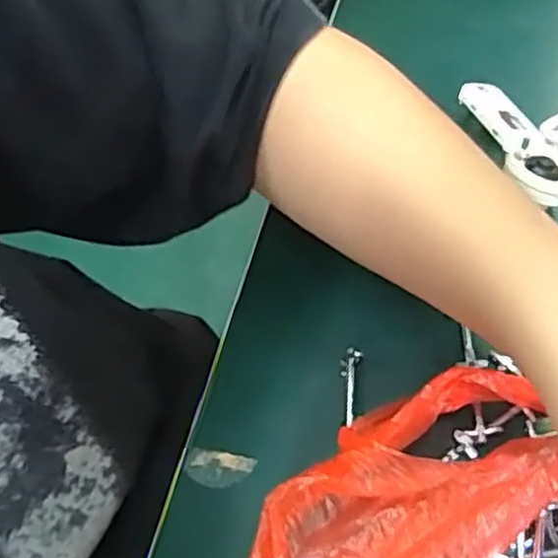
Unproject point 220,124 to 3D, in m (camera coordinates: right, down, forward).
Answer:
(-0.021, -0.060, 0.295)

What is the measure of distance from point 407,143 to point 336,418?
0.437 ft

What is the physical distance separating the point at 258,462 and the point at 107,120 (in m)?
0.158

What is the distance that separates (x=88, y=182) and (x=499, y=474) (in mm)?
209

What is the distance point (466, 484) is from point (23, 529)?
0.197 metres

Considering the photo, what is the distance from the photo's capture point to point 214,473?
0.332 meters

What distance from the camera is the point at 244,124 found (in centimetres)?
30.1

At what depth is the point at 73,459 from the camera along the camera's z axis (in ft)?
1.128

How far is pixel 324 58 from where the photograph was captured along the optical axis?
12.23 inches

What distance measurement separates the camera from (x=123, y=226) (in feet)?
1.220

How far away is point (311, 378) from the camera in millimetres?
345

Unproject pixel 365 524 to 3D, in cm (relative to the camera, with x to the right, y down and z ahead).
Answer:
(3.1, 8.7, 24.8)

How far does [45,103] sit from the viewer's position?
0.274 metres

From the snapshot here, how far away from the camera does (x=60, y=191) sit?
1.095 feet

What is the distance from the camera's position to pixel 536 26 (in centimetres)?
42.8

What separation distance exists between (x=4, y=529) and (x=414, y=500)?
0.181m

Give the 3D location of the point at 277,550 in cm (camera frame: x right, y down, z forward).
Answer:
(0.1, 9.3, 24.5)

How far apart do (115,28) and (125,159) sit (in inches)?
2.34
